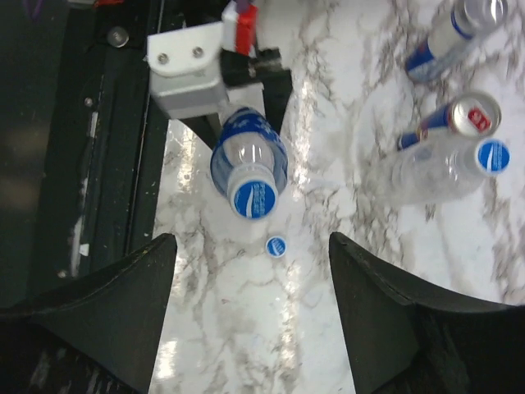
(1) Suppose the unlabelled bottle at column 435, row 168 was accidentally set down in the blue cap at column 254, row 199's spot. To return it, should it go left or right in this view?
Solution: right
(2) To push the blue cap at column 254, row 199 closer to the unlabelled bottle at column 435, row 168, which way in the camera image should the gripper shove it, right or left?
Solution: right
